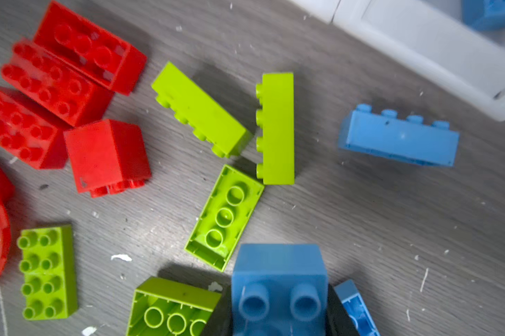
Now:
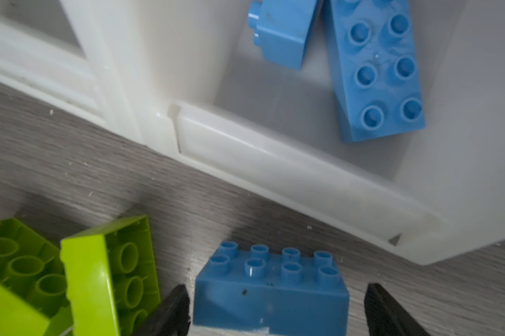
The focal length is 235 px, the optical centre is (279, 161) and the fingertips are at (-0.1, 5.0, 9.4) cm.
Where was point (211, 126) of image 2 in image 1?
out of view
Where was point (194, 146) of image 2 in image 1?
[373, 15]
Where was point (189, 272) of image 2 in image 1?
[317, 135]
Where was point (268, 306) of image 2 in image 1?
[402, 135]
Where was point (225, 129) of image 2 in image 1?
out of view
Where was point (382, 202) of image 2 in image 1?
[500, 58]
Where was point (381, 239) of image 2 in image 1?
[487, 96]
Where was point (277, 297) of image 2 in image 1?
[409, 129]
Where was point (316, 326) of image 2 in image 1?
[434, 151]
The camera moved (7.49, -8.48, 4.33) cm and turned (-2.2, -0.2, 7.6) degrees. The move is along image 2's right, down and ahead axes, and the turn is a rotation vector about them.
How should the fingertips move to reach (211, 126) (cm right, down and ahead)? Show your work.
Match in image 1: out of view, so can't triangulate
Depth by eye ~ 7.9 cm
Right of the camera = (x - centre x) * depth / focal length = (211 - 279) * 7.9 / 235 = -2.3 cm
Down from the camera = (y - centre y) * depth / focal length = (126 - 161) * 7.9 / 235 = -1.2 cm
From the fingertips = (right, down, depth) - fingertips = (-2.3, -1.2, 7.9) - (-0.1, 5.0, 9.4) = (-2.2, -6.2, -1.5) cm
Between the fingers? no
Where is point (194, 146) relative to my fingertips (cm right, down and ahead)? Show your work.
Match in image 1: (373, 15)
Lens distortion: small
Without the rotation = (373, 15) rotated by (2.2, 0.2, -7.6) degrees = (355, -10)
Disparity in x = 355 - 194 = 161 px
Pixels from centre = 355 - 279 = 76 px
Depth = (focal length * move right - pixels from centre * move ahead) / disparity = (235 * 7.49 - 76 * 4.33) / 161 = (1760.15 - 329.08) / 161 = 1431.07 / 161 = 8.9 cm
Right of the camera = (x - centre x) * depth / focal length = (194 - 279) * 8.9 / 235 = -3.2 cm
Down from the camera = (y - centre y) * depth / focal length = (146 - 161) * 8.9 / 235 = -0.6 cm
From the fingertips = (right, down, depth) - fingertips = (-3.2, -0.6, 8.9) - (-0.1, 5.0, 9.4) = (-3.1, -5.6, -0.5) cm
Between the fingers? no
